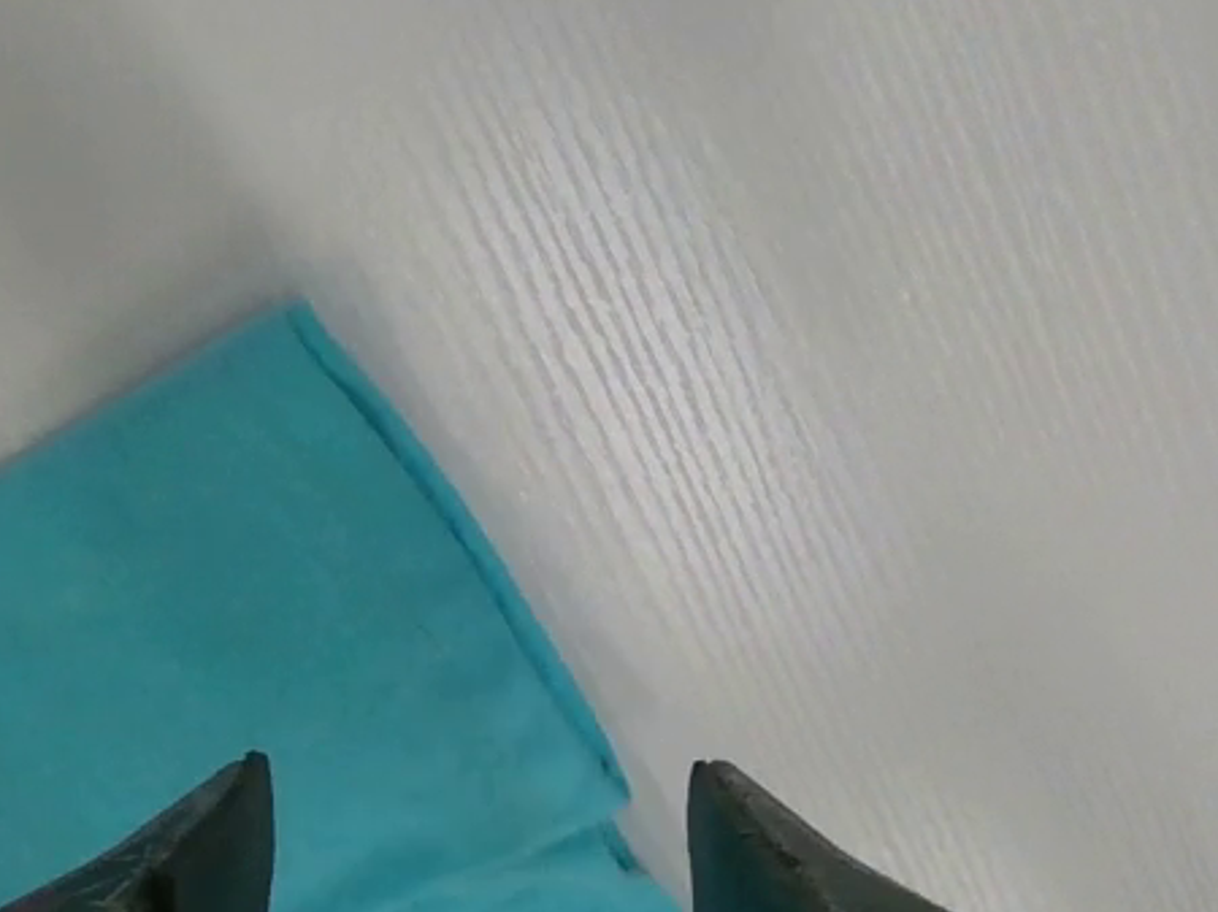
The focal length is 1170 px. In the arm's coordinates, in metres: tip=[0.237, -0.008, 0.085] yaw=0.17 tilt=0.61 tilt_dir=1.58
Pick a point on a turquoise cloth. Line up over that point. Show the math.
Turquoise cloth: at (209, 588)
Spot straight below the gripper: (442, 631)
Offset right in the image ≈ -0.042 m
Offset up in the image ≈ 0.009 m
Image right, in the arm's axes = (cos(yaw), sin(yaw)) = (cos(0.17), sin(0.17)) = (0.986, 0.169)
Image up, in the arm's axes = (-sin(yaw), cos(yaw)) = (-0.169, 0.986)
Move = offset right * image right + offset up * image up = -0.042 * (0.986, 0.169) + 0.009 * (-0.169, 0.986) = (-0.043, 0.002) m
New position = tip + move = (0.237, -0.008) + (-0.043, 0.002) = (0.194, -0.006) m
Distance to move = sqrt((-0.043)^2 + 0.002^2) = 0.043 m
Lined up to begin with (within 0.02 m)? 0.043 >= 0.02, so no
